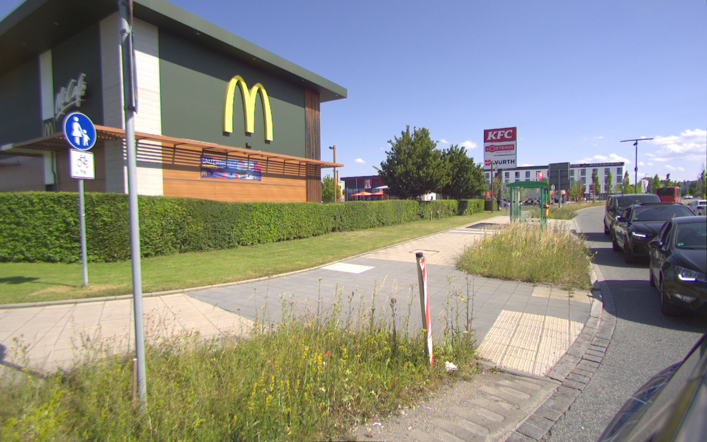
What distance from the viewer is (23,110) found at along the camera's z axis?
19.8 m

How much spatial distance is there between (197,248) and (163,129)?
757 cm

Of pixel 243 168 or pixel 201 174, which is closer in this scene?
pixel 201 174

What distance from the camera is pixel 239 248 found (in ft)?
38.5

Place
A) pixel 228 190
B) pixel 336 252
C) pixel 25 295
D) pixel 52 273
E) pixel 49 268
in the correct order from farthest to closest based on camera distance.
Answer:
pixel 228 190 → pixel 336 252 → pixel 49 268 → pixel 52 273 → pixel 25 295

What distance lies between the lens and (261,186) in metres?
20.9

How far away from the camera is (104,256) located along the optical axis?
9228 millimetres

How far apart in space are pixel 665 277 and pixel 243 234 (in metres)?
10.7

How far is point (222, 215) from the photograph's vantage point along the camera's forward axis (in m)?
11.5

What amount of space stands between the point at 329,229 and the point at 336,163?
33.2ft

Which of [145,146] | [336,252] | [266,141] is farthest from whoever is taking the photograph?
[266,141]

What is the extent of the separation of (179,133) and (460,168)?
25.0 metres

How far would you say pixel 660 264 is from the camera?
6.20m

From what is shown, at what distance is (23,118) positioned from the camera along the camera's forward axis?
20.0 metres

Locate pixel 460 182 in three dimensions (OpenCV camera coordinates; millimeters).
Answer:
(10045, -2926, 32891)

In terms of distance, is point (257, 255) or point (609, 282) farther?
point (257, 255)

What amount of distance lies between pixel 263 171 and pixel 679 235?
18.5 meters

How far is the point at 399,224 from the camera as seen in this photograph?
21929 mm

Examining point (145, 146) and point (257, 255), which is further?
point (145, 146)

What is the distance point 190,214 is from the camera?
10722 mm

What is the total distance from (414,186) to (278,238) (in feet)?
46.0

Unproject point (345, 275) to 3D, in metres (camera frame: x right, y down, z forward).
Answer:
(-0.07, 1.23, 7.99)

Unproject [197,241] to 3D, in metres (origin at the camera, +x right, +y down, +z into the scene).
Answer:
(-4.53, 0.71, 10.96)
